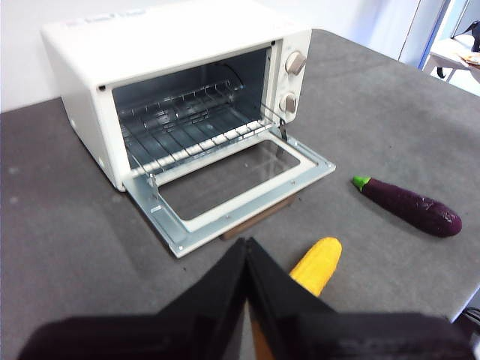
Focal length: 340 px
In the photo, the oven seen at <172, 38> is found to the left of the gripper.
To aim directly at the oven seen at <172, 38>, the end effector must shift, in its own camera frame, up.
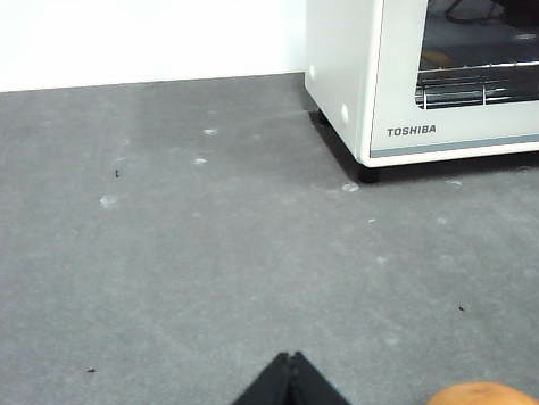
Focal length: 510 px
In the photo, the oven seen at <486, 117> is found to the right of the gripper.
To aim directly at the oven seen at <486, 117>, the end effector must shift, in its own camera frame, up.
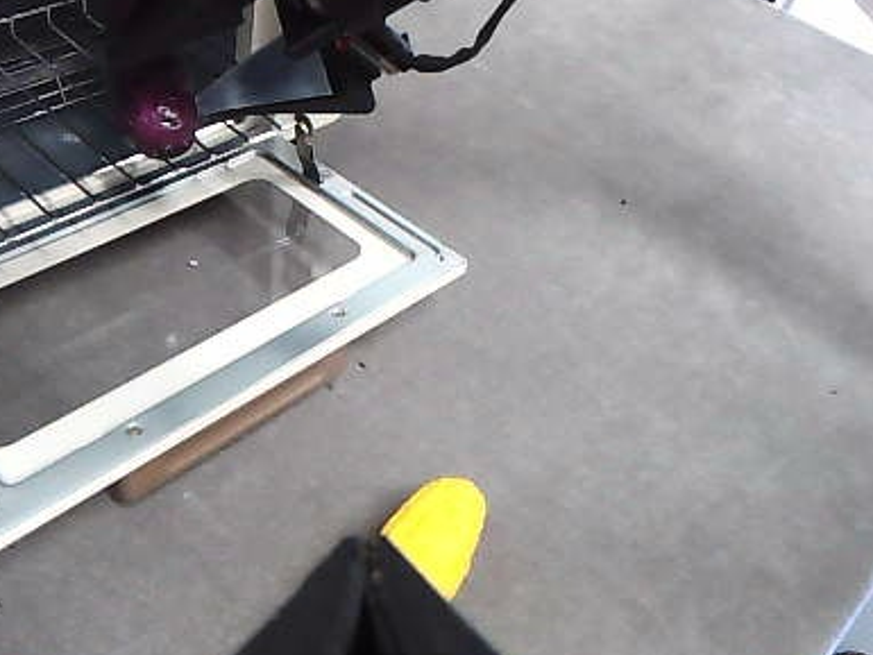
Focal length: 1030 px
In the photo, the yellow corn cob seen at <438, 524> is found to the right of the gripper.
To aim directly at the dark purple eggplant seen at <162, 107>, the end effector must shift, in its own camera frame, up.
